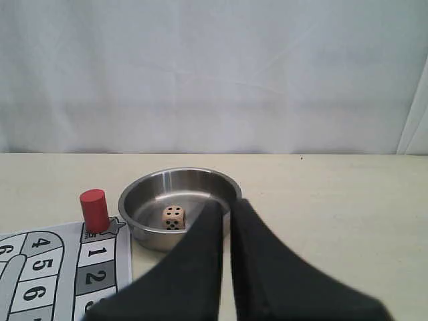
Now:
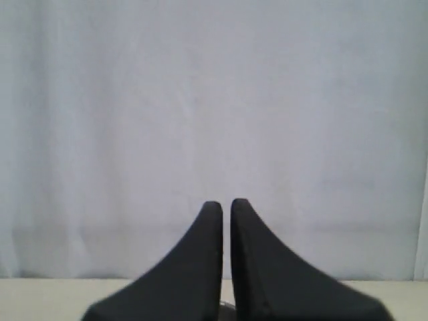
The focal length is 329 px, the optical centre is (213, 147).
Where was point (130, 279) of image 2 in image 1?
[121, 154]
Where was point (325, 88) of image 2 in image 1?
out of view
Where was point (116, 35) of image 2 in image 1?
out of view
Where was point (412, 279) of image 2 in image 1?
[395, 152]
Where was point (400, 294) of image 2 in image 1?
[382, 166]
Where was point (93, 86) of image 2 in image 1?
out of view
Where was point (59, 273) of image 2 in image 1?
[49, 148]
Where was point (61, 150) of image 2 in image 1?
[29, 16]
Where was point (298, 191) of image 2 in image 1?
[293, 66]
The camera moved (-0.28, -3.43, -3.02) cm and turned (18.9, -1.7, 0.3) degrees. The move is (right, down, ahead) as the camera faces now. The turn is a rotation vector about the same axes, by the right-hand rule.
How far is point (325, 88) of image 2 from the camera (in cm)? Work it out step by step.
In image 1: out of view, so can't triangulate
Depth ≈ 66.3 cm
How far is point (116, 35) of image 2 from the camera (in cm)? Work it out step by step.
In image 1: out of view, so can't triangulate
Depth ≈ 69.6 cm
